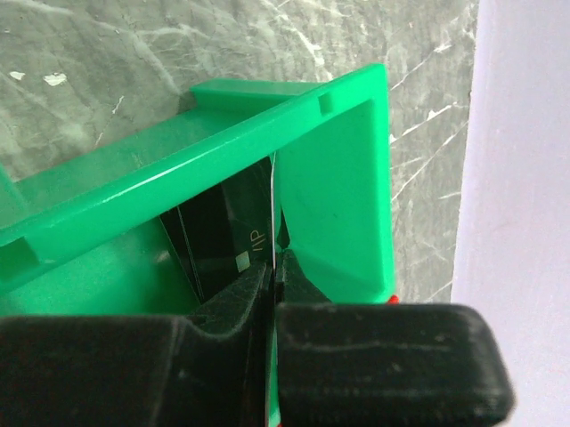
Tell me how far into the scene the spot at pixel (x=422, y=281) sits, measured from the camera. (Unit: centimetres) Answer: Looks like 43.3 cm.
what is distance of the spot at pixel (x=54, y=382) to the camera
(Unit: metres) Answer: Estimated at 0.030 m.
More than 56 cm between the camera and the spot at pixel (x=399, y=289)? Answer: No
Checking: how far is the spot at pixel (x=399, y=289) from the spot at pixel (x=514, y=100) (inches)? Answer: Roughly 9.5 in in a straight line.
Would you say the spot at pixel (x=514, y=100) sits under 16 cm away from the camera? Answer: No
